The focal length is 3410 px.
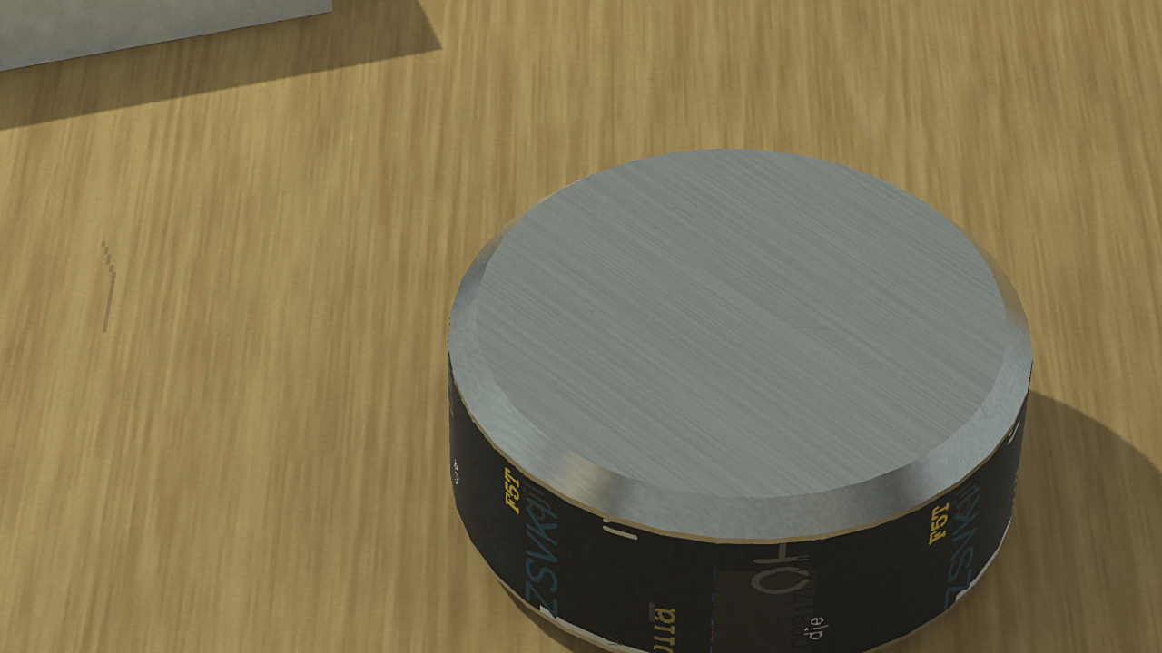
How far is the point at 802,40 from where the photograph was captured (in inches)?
23.77

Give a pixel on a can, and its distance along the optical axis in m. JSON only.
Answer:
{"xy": [736, 406], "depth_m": 0.480}

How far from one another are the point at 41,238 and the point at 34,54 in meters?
0.05

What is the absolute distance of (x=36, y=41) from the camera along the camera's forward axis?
1.941 feet

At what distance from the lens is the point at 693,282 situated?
19.68 inches

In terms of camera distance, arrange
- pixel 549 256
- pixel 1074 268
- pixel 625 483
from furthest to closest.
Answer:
1. pixel 1074 268
2. pixel 549 256
3. pixel 625 483

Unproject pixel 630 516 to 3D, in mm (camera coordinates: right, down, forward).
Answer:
(7, 26, 468)

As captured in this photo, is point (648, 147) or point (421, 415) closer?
point (421, 415)

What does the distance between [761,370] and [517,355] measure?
3.5 centimetres

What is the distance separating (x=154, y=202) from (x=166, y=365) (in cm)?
4.1

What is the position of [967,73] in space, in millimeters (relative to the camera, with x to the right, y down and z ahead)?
(68, -44, 597)

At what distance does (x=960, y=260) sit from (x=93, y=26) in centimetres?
17.2

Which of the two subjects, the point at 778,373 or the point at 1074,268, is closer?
the point at 778,373

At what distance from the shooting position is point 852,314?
49.5cm

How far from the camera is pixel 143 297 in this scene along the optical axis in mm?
550

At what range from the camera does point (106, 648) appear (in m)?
0.49

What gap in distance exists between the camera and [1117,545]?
509 millimetres

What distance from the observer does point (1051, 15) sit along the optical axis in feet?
2.00
